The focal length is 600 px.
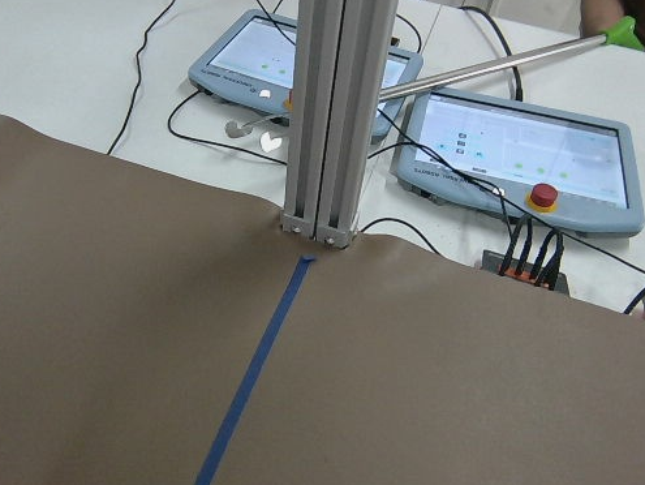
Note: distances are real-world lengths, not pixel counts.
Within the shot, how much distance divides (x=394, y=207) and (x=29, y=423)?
0.46m

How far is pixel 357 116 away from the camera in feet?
1.45

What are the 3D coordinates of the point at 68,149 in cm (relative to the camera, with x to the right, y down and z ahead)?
(-25.8, -9.5, 60.7)

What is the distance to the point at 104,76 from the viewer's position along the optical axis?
2.841 ft

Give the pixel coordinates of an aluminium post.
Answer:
(335, 78)

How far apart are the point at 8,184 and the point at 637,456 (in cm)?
58.4

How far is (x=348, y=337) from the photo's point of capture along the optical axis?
1.619 ft

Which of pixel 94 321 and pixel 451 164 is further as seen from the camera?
pixel 451 164

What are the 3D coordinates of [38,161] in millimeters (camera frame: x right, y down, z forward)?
(-282, -81, 593)

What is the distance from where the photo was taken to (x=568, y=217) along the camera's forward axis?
70.7cm

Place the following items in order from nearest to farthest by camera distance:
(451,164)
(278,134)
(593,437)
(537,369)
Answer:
1. (593,437)
2. (537,369)
3. (451,164)
4. (278,134)

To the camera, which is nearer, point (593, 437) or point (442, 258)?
point (593, 437)

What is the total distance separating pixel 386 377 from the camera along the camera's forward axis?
0.47 metres

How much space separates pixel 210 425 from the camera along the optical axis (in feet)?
1.43

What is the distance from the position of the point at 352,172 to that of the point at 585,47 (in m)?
0.74

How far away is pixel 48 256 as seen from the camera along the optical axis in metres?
0.52

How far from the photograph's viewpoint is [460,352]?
19.45 inches

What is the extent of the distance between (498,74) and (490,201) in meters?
0.31
